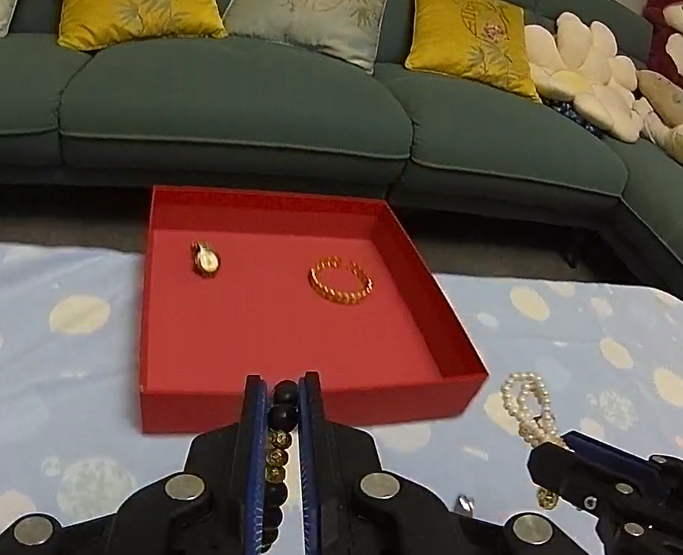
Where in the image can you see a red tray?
[158,341]

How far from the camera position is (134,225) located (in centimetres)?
108.9

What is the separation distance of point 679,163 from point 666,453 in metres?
1.341

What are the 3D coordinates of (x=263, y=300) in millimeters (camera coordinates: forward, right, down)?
(423, -67, 20)

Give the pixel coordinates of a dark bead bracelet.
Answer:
(281, 412)

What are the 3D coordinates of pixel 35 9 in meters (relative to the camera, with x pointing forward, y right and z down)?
(0.984, -0.801, -0.725)

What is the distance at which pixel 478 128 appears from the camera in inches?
41.11

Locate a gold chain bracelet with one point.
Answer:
[342,281]

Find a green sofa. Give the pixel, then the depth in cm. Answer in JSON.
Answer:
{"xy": [206, 103], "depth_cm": 85.1}

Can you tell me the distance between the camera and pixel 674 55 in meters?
1.661

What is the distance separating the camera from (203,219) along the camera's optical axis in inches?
18.38

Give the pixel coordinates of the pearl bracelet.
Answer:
[527, 408]

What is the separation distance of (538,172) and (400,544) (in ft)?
3.794

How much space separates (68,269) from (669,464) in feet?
1.460

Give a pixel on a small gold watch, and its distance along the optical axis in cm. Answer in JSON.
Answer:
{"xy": [206, 259], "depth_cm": 42.3}

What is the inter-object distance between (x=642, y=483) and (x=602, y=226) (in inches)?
51.90

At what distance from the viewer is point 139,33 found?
98.9 centimetres

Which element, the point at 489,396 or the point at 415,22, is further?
the point at 415,22

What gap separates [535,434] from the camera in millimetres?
196

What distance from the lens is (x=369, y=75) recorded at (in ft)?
3.664

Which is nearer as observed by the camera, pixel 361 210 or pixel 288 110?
pixel 361 210

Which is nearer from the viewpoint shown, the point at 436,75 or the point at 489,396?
the point at 489,396

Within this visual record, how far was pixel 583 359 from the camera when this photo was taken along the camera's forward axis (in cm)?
46.6
